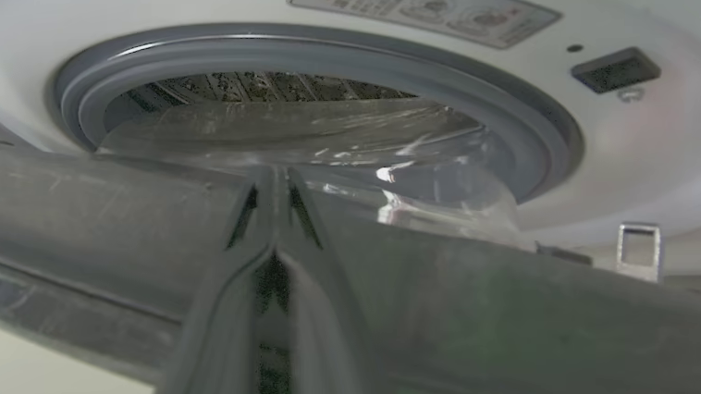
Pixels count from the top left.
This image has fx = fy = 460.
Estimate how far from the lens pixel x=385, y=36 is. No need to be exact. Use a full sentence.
The image puts pixel x=385, y=36 at a depth of 18 centimetres.

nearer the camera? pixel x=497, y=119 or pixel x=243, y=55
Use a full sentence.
The nearer to the camera, of pixel x=497, y=119 and pixel x=243, y=55, is pixel x=243, y=55.

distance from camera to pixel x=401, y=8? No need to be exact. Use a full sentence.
From where the picture was taken, pixel x=401, y=8 is about 16 centimetres away.

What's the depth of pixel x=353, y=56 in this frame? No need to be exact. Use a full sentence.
The distance from the camera to pixel x=353, y=56 is 19 centimetres.

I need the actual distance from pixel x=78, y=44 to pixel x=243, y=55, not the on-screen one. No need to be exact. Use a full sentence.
The direct distance between pixel x=78, y=44 and pixel x=243, y=55 works out to 8 centimetres.

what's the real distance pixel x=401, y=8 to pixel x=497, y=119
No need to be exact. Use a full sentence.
Measured in 3D, the distance from pixel x=401, y=8 to pixel x=497, y=119 is 9 centimetres.

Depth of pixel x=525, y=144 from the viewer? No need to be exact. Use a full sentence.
Looking through the camera, pixel x=525, y=144 is about 25 centimetres away.

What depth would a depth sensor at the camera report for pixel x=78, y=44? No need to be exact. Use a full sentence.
Looking through the camera, pixel x=78, y=44 is about 19 centimetres away.

